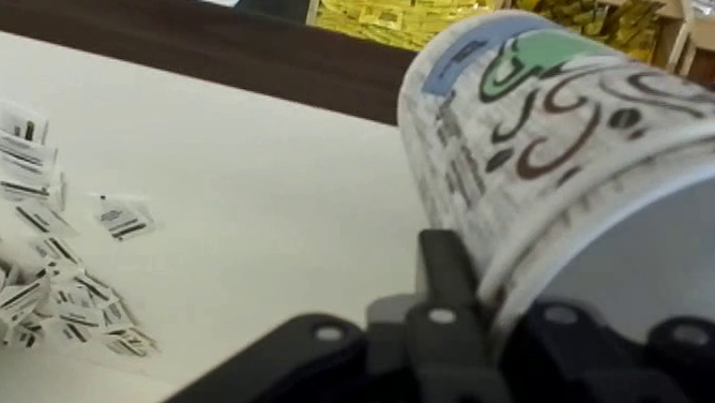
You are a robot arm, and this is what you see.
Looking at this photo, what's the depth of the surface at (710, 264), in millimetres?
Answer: 187
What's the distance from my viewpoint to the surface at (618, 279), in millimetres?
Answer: 192
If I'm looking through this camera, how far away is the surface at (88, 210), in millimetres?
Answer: 433
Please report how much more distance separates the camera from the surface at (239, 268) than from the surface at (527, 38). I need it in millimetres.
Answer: 263
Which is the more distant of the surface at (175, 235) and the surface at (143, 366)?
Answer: surface at (143, 366)
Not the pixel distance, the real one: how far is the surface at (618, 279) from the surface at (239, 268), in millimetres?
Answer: 293
